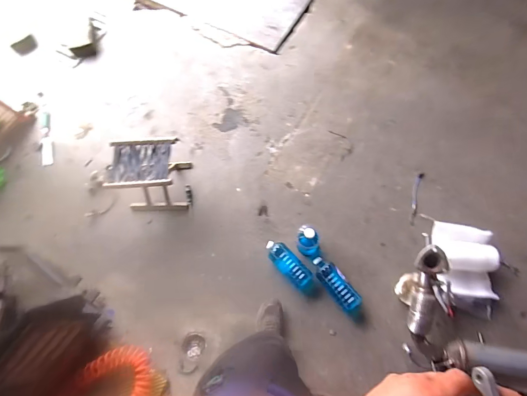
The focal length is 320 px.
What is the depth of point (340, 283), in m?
1.306
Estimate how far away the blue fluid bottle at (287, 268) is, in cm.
139.9
